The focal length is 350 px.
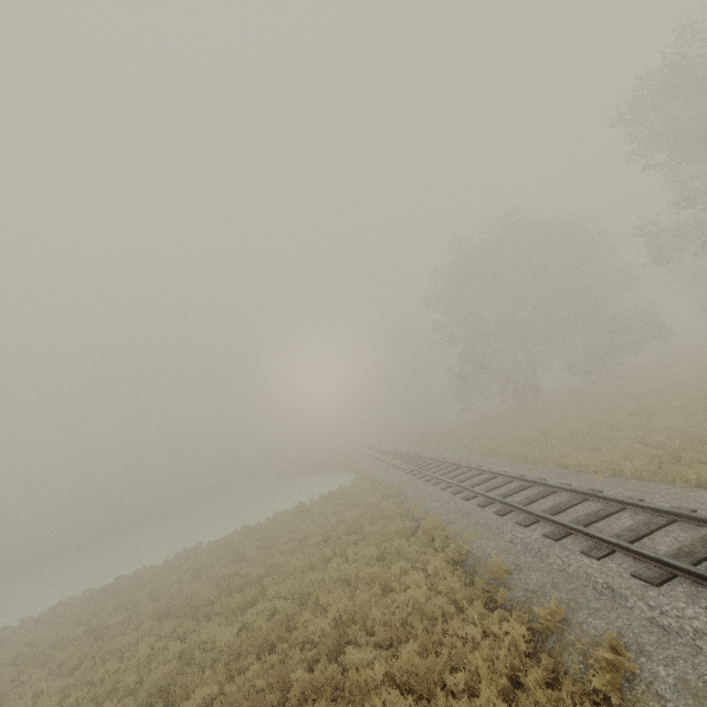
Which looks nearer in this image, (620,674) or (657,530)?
(620,674)

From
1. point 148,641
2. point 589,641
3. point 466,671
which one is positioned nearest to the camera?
point 589,641

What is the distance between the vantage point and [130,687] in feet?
29.7

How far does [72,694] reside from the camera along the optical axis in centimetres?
925

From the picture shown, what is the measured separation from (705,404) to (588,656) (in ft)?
50.3

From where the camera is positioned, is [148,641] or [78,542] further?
[78,542]

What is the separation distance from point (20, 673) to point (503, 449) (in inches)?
876

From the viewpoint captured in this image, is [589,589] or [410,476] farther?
[410,476]

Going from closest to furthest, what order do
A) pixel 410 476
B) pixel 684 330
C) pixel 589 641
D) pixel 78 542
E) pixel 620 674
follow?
1. pixel 620 674
2. pixel 589 641
3. pixel 410 476
4. pixel 684 330
5. pixel 78 542

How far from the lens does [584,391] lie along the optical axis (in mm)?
30000

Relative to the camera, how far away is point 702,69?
1578 cm

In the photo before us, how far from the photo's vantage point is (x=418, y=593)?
8.05 metres

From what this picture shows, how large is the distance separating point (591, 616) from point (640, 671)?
3.67ft

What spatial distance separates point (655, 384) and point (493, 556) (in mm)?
22498

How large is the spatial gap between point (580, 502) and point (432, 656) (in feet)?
18.7

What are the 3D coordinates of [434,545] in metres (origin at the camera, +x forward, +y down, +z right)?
(11.33, 6.14, 2.60)

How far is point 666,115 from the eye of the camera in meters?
16.6

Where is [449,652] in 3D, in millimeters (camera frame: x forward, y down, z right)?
(6656, 5627, 1799)
